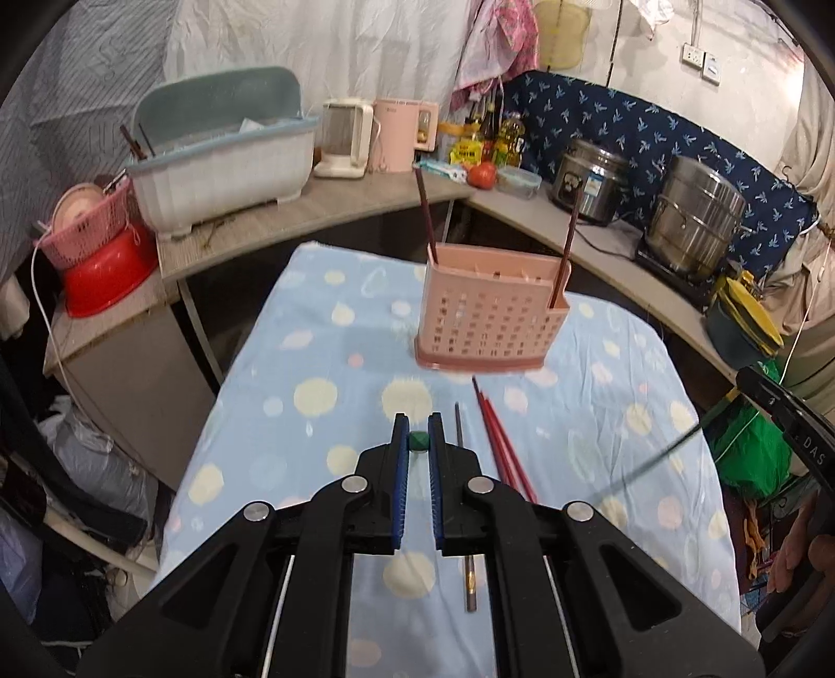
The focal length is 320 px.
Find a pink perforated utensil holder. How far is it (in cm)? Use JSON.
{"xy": [491, 318], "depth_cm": 36.8}
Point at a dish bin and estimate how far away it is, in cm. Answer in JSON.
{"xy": [219, 167], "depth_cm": 44.5}
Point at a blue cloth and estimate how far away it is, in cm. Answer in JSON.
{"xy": [324, 365], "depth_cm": 39.2}
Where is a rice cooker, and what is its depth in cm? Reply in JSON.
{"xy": [593, 180], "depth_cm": 82.3}
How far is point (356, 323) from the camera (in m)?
0.455
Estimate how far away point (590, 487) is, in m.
0.309
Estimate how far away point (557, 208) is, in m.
0.969
